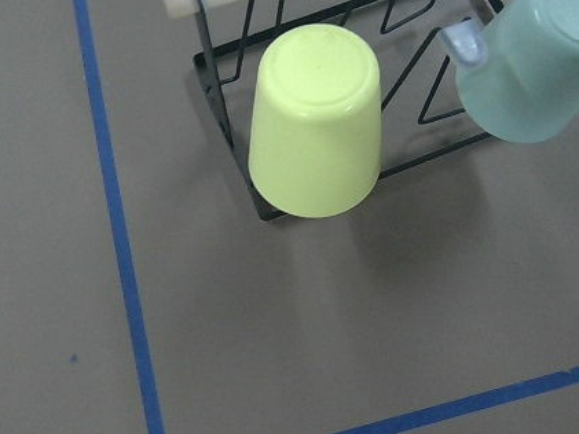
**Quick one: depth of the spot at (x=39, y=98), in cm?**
46.7 centimeters

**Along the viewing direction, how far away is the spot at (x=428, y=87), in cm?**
47.5 centimeters

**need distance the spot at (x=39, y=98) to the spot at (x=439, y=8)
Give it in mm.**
312 millimeters

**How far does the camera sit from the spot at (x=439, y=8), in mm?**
494 millimeters

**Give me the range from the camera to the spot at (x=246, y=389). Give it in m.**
0.424 meters

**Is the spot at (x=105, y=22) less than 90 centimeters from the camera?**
Yes

